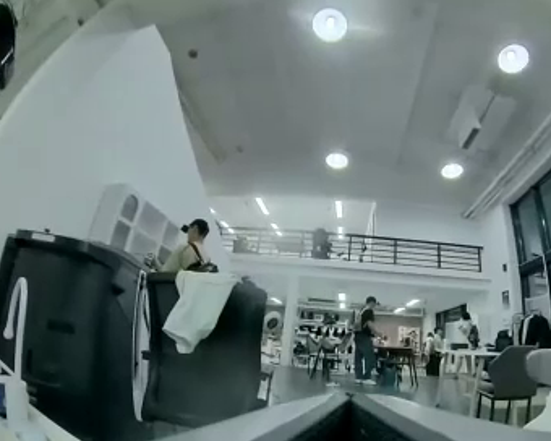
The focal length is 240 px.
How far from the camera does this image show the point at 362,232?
6.681m

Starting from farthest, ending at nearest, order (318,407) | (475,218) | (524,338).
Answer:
(475,218) → (524,338) → (318,407)

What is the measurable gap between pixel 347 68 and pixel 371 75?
0.490m

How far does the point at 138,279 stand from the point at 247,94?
205.03 inches

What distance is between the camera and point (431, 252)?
18.094ft

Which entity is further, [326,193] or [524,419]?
[326,193]

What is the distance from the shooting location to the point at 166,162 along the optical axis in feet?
10.023

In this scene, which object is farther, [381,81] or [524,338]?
[381,81]

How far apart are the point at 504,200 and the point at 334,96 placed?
15.583 ft

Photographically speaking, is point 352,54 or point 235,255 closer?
point 352,54

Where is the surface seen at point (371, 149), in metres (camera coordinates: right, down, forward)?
(2.284, -1.831, 5.798)

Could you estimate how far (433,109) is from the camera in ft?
14.683

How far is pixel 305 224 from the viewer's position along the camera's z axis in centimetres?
712.0

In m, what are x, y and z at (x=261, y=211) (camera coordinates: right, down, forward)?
(-0.394, -0.257, 7.225)

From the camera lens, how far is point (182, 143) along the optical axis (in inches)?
132.90

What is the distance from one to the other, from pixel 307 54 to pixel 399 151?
120.91 inches

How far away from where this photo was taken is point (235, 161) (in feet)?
23.387

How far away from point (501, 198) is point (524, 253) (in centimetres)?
151.4

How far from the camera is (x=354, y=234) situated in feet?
21.029

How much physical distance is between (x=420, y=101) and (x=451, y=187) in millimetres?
2638

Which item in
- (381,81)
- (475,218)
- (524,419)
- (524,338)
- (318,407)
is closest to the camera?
(318,407)

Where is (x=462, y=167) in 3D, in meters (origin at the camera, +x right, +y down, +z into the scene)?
(4.535, -1.573, 5.061)

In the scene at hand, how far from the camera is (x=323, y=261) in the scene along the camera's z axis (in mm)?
6032
